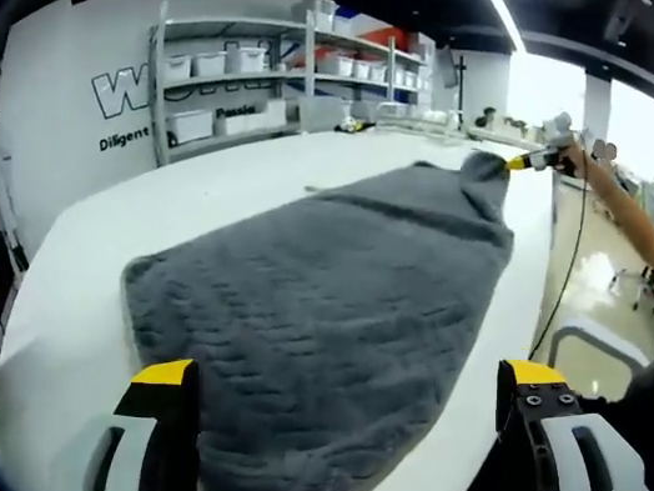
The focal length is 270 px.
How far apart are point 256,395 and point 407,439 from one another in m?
0.098

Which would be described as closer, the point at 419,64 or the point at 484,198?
the point at 484,198

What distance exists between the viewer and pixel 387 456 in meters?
0.107

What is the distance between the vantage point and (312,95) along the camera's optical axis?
2416 millimetres

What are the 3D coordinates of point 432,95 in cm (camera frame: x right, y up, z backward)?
(217.9, 320.8, -465.7)

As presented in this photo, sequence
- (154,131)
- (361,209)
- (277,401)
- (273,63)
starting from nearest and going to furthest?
(277,401) < (361,209) < (154,131) < (273,63)

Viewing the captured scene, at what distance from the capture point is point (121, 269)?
0.926ft

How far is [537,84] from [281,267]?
20.375 feet

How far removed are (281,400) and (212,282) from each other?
14.7 cm

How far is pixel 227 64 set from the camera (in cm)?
188.6

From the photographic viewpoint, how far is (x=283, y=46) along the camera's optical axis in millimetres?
2547

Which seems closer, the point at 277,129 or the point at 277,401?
the point at 277,401

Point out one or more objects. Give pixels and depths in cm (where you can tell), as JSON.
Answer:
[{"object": "dark grey towel", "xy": [322, 294], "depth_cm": 23.6}, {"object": "white table", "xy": [79, 262]}]

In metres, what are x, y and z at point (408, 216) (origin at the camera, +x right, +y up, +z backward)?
(0.117, 0.042, -0.366)

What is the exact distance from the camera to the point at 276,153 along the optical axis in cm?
88.0

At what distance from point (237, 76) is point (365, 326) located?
236.6 centimetres

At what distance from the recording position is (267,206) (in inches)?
16.79

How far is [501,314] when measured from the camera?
0.206 meters
